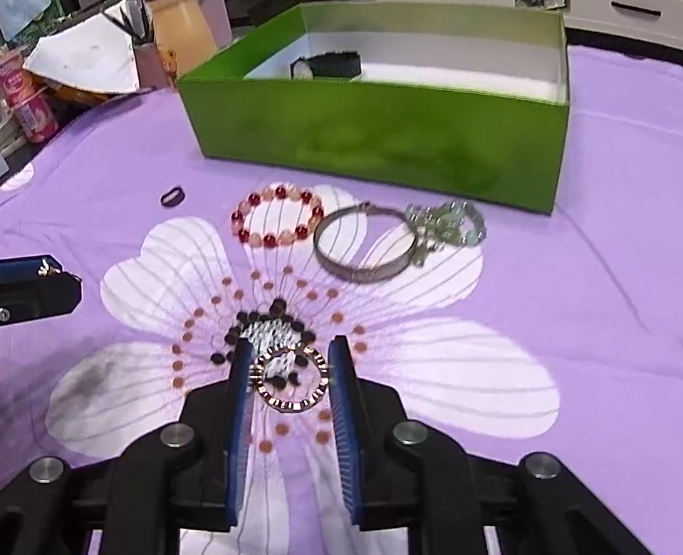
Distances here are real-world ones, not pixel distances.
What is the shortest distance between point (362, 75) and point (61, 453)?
1.354 ft

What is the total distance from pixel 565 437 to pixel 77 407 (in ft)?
0.778

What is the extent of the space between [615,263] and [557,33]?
24.1 centimetres

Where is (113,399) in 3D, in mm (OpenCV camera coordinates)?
(-116, 66, 199)

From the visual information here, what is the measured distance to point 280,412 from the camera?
0.619 feet

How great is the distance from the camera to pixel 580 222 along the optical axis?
0.789ft

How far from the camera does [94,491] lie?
6.3cm

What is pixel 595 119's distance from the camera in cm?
31.7

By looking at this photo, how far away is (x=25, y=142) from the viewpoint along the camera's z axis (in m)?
0.478

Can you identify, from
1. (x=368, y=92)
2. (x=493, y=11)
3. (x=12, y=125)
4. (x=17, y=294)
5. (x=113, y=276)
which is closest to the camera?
(x=17, y=294)

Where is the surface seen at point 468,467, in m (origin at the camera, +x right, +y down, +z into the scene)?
(0.022, 0.032, 0.067)

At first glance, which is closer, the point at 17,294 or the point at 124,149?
the point at 17,294

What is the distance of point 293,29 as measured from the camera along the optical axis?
16.15 inches

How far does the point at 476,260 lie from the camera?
23.4 cm

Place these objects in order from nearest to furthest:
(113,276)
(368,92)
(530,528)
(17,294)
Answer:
(530,528), (17,294), (368,92), (113,276)

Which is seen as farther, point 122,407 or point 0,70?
point 0,70

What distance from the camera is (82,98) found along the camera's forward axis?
0.472m

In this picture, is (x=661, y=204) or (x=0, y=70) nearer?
(x=661, y=204)

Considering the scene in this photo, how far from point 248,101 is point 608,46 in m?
1.866

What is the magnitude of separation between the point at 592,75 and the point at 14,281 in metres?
0.515

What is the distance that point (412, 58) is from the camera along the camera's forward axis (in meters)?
0.407

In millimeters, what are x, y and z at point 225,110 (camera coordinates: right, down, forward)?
(-84, -122, 298)

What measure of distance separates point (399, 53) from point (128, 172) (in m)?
0.294
